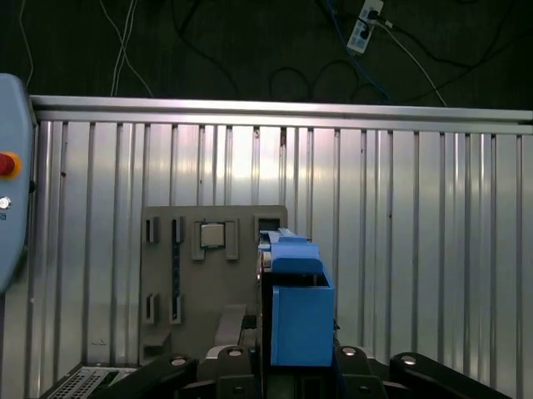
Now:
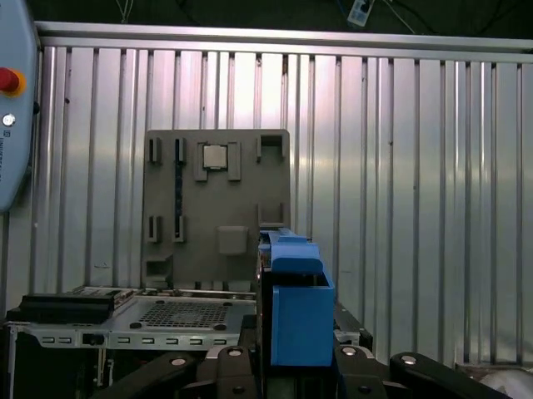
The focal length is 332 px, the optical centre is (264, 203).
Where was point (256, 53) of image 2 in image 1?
[254, 126]
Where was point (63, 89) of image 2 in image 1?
[60, 163]
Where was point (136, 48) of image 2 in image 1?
[133, 122]
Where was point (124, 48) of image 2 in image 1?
[121, 122]
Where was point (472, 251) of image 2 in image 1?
[472, 325]
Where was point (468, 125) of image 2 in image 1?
[468, 198]
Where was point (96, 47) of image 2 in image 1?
[92, 121]
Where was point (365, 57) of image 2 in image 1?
[364, 130]
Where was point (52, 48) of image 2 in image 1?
[48, 122]
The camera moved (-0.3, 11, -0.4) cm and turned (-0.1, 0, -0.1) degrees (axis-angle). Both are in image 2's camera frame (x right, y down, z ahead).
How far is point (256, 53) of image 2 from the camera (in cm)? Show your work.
Same point in image 1: (254, 126)
Lens distortion: small
Without the rotation = (254, 126) rotated by (0.1, 0, 0.1) degrees = (254, 125)
Disparity in y = 125 - 53 = 72 px
Pixels from centre = 125 - 203 = -78 px
Depth = (focal length * move down - pixels from centre * move ahead) / disparity = (332 * 11 - (-78) * (-0.4)) / 72 = (3652 - 31.2) / 72 = 3620.8 / 72 = 50.3 cm
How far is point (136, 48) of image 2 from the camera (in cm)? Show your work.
Same point in image 1: (133, 122)
Lens distortion: small
Without the rotation = (133, 122) rotated by (0.1, 0, 0.1) degrees = (133, 121)
Disparity in y = 121 - 48 = 73 px
Pixels from centre = 121 - 203 = -82 px
Depth = (focal length * move down - pixels from centre * move ahead) / disparity = (332 * 11 - (-82) * (-0.4)) / 73 = (3652 - 32.8) / 73 = 3619.2 / 73 = 49.6 cm
